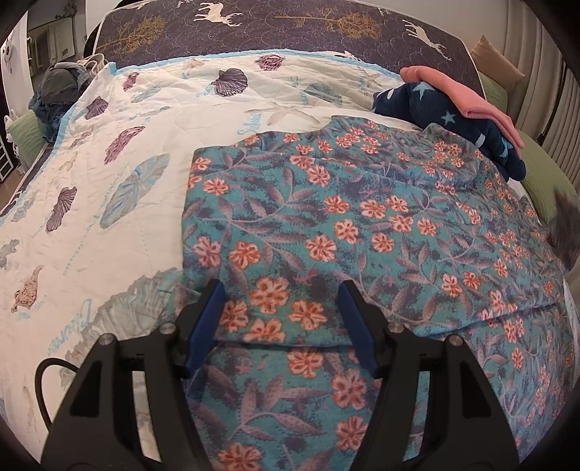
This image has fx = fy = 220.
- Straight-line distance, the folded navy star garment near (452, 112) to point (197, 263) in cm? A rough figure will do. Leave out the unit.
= 37
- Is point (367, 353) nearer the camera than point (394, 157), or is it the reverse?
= point (367, 353)
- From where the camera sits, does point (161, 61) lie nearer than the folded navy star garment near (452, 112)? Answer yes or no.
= No.
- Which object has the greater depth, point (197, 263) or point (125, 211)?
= point (125, 211)
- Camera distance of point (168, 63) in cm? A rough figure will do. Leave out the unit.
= 57
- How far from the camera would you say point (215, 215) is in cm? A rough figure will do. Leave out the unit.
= 14
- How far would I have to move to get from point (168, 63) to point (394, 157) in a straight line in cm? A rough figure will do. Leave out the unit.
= 83
